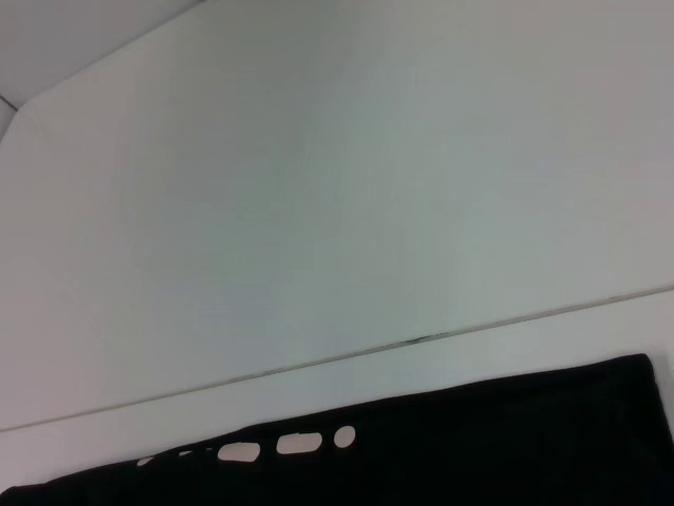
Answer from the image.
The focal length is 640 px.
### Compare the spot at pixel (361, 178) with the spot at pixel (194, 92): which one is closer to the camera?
The spot at pixel (361, 178)

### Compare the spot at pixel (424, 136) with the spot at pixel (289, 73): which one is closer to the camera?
The spot at pixel (424, 136)

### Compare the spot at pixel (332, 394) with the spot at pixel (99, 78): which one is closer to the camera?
The spot at pixel (332, 394)

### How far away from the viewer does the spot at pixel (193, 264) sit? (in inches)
21.9 inches

